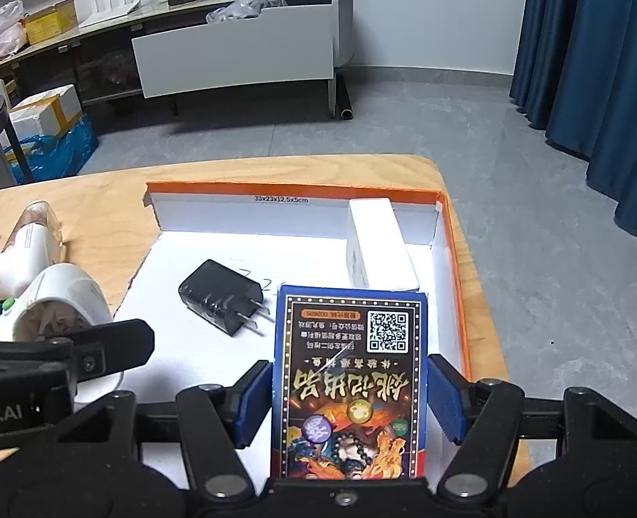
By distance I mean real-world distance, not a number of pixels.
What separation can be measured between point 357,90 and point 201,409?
63.43 inches

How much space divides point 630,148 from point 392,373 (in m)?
1.171

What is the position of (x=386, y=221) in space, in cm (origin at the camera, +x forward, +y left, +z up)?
(22.2, -3.7, 2.1)

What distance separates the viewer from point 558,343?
66.6 centimetres

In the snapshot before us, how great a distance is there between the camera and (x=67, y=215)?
0.369m

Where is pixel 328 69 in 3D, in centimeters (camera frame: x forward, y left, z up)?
(112.2, -2.2, 55.8)

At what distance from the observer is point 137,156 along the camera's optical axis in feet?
4.116

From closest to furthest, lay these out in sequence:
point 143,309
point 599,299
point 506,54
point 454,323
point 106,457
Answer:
point 106,457 < point 454,323 < point 143,309 < point 599,299 < point 506,54

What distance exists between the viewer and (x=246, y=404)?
0.100 metres

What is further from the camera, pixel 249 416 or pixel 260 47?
pixel 260 47

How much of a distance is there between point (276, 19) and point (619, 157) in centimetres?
105.6

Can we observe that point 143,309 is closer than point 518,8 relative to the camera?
Yes

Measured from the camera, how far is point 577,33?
947 millimetres

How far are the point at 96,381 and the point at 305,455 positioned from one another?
86mm

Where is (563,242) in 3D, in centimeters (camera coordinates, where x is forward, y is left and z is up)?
(86.7, -58.9, 4.2)

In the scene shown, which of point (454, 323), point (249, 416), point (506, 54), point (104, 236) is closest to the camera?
point (249, 416)

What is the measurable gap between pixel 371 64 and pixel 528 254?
1110mm

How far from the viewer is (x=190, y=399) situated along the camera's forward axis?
0.290 ft

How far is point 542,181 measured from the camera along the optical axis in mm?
1058

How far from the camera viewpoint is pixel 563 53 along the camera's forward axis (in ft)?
3.593

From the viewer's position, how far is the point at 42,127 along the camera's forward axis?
1.029 m

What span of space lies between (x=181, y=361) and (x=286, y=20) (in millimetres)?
1073

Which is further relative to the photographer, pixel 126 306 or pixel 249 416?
pixel 126 306
